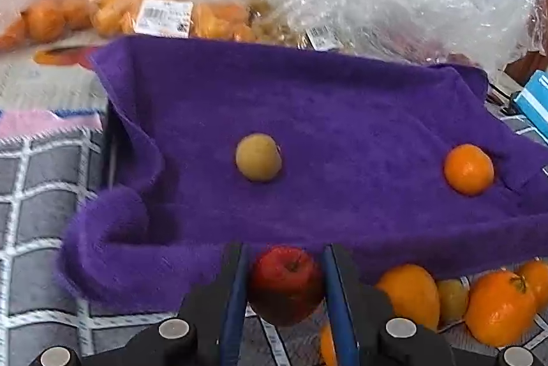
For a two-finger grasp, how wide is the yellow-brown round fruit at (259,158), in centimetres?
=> about 2.8 centimetres
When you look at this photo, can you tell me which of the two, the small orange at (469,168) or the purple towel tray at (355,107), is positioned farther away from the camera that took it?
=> the purple towel tray
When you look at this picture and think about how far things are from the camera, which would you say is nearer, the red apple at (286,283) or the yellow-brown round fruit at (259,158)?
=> the red apple
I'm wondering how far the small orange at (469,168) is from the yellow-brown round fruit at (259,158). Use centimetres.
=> about 15.8 centimetres
